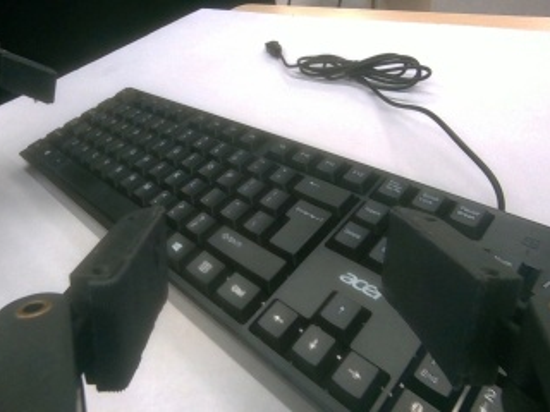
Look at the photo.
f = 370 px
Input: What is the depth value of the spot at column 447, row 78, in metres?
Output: 0.331m.
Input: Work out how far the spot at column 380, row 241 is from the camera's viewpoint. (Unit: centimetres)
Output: 18.5cm.
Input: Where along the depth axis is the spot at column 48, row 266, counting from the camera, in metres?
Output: 0.231m.
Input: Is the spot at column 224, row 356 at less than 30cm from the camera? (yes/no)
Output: Yes.
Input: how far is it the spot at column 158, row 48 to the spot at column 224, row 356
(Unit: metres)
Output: 0.473m.
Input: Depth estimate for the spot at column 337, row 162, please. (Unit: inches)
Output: 9.1in.
